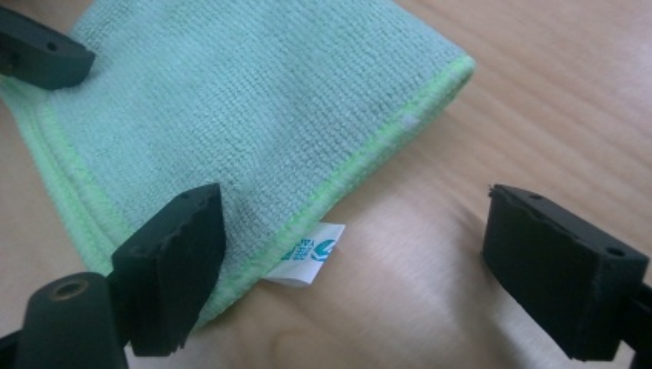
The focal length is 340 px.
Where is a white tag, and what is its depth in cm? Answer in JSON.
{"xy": [308, 257], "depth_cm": 9.1}
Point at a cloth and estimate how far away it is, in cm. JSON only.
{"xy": [231, 99], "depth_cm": 10.0}
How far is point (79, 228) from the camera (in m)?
0.10
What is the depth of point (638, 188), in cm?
10.8
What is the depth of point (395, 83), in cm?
8.9
